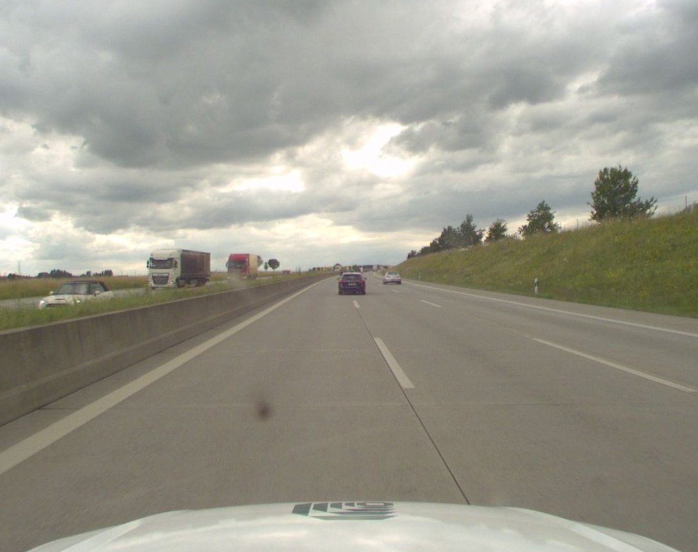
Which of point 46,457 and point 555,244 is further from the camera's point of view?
point 555,244

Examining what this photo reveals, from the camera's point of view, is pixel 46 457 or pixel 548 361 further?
pixel 548 361

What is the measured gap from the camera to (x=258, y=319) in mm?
19549

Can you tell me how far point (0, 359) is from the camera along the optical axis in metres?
6.50

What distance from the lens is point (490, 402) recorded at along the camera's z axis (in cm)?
712

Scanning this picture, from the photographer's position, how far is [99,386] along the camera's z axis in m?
8.30

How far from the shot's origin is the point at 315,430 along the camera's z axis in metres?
6.05

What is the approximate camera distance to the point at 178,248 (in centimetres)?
6372

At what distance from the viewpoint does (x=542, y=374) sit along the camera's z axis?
914 cm

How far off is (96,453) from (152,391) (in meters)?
2.90

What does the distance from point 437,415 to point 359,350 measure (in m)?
5.48

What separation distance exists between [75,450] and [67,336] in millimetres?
3240

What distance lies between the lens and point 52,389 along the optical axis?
741 centimetres

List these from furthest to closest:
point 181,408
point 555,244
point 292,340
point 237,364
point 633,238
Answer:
point 555,244, point 633,238, point 292,340, point 237,364, point 181,408

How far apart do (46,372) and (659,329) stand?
549 inches

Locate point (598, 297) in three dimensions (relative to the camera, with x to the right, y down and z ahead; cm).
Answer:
(1117, 96, 2820)

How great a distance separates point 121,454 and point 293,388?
10.0ft

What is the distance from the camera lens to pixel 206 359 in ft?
35.6

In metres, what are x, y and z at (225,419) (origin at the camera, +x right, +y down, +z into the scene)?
(-1.30, 1.48, 6.48)

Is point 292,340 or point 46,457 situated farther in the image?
point 292,340

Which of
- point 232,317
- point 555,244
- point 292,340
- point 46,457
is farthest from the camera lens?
point 555,244

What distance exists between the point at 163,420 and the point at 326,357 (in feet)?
15.9

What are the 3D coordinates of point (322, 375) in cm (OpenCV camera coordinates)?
(-41, 144, 910)
